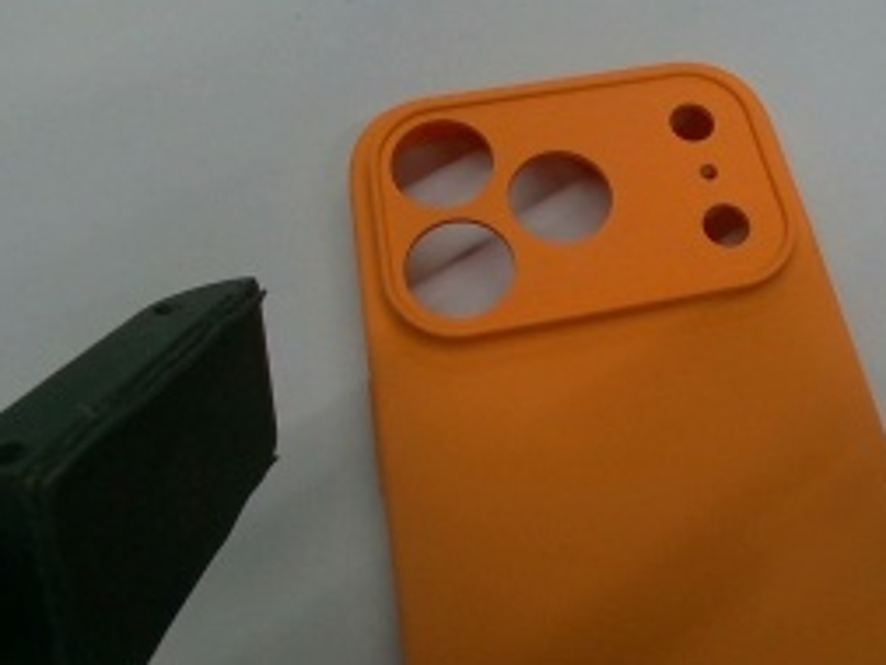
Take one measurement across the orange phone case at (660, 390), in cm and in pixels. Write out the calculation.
Actual span ≈ 7.6 cm
Endpoints: (374, 426), (858, 366)
Apparent span = √((858 - 374)² + (426 - 366)²) = 488 px
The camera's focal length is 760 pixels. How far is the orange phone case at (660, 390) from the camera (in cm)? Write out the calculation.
Depth = focal length · actual span / apparent span = 760 · 7.6 / 488 = 11.8 cm
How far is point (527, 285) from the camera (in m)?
0.121
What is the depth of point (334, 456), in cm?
12.1
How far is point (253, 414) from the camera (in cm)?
8.5
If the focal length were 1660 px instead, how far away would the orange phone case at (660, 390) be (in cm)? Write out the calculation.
Depth = focal length · actual span / apparent span = 1660 · 7.6 / 488 = 25.9 cm
